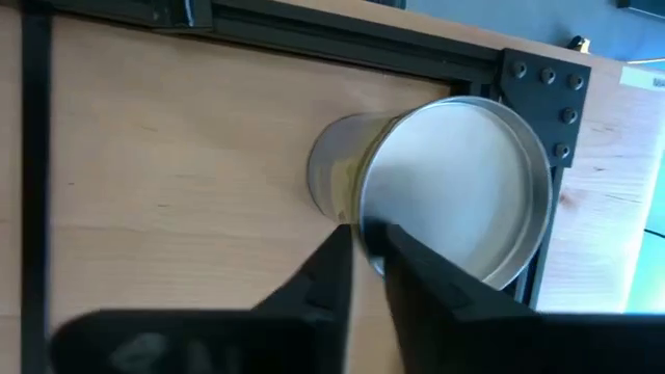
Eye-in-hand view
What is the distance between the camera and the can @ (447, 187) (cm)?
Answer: Depth: 11.2 cm.
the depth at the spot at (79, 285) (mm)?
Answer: I'd estimate 167 mm.
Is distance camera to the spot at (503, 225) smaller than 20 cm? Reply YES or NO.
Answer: YES
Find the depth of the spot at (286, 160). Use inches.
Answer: That's 7.1 in.
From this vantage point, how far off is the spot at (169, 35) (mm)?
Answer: Somewhere near 157 mm.
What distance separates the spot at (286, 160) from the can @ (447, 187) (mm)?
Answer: Approximately 94 mm.
